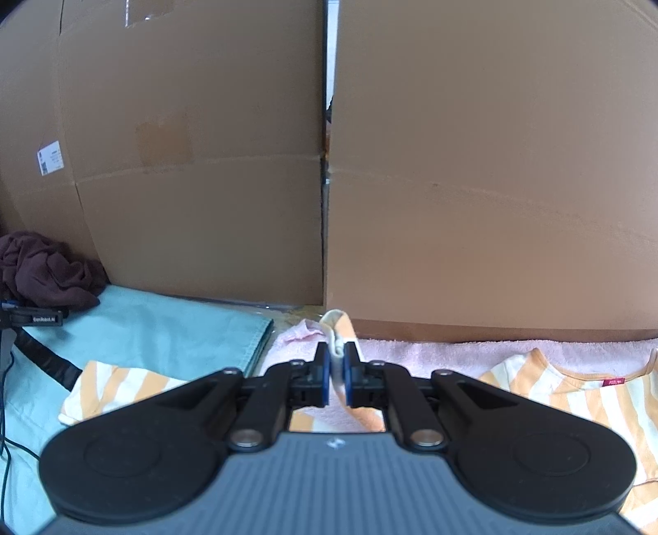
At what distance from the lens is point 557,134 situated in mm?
167

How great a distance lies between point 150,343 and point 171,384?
3.00 inches

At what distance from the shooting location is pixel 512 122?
0.559 ft

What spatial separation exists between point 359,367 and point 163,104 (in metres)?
0.29

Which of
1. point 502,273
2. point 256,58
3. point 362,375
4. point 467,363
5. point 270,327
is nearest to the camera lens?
point 362,375

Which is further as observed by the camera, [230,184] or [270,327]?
[270,327]

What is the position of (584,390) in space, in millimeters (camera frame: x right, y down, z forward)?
(260, 124, 228)

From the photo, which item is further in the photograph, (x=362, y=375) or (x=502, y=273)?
(x=502, y=273)

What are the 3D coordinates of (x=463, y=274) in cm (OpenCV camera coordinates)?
(10.8, 0.1, 25.0)

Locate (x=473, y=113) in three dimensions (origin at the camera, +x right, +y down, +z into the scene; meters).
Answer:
(0.091, -0.108, 0.172)

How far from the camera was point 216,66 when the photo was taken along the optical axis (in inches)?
8.12

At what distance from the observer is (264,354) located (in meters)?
0.30

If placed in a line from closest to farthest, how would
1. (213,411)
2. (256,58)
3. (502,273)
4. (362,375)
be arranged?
(213,411)
(362,375)
(256,58)
(502,273)

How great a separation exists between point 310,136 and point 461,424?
0.24 metres

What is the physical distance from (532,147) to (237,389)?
0.766ft

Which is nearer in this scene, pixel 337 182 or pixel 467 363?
pixel 337 182

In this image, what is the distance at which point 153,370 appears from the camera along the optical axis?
26.6 cm

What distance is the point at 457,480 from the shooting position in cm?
4.8

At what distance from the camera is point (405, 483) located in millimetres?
48

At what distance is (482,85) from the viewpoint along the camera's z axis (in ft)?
0.52

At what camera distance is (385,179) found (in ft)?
0.68

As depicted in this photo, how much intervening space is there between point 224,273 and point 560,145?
1.160 ft

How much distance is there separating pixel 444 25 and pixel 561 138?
119 millimetres
